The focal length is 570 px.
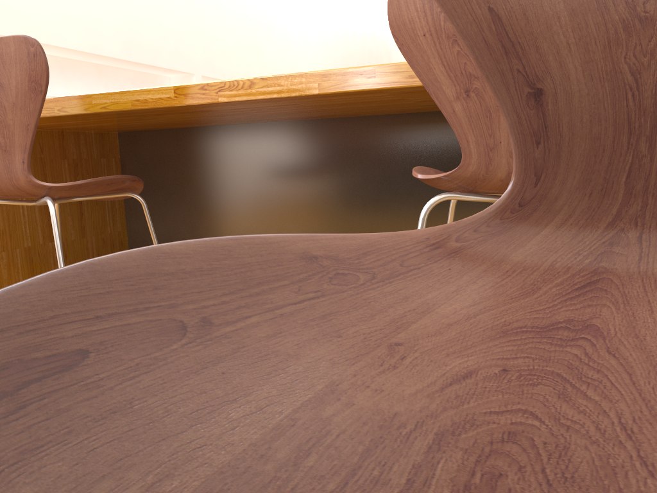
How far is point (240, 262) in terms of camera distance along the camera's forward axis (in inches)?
7.9

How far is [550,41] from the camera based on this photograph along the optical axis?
0.25 m

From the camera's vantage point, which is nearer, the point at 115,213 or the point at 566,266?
the point at 566,266

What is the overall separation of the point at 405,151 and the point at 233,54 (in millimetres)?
3166

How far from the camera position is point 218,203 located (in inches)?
85.5

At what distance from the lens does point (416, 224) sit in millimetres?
1905

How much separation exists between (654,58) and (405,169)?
167cm

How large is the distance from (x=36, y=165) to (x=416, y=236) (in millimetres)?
1985

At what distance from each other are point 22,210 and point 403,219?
127cm

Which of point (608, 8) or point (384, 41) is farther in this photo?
point (384, 41)

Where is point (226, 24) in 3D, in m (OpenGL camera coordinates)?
(-0.81, 1.76, -4.50)

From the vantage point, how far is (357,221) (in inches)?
77.9

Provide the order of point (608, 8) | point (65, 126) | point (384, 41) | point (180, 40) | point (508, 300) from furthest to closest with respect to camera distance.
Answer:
point (384, 41)
point (180, 40)
point (65, 126)
point (608, 8)
point (508, 300)

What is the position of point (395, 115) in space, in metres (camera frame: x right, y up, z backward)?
(0.22, 0.43, -1.87)

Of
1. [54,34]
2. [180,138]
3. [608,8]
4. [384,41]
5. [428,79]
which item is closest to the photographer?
[608,8]

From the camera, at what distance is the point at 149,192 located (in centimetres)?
228

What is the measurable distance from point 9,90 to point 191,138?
1.01 meters

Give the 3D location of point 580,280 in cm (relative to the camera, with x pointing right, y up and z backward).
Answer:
(10, -1, -23)

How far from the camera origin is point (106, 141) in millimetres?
2233

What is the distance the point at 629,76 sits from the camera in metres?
0.24

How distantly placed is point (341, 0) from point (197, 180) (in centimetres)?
583

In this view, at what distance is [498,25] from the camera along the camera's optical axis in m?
0.26

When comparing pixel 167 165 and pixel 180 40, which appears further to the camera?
pixel 180 40
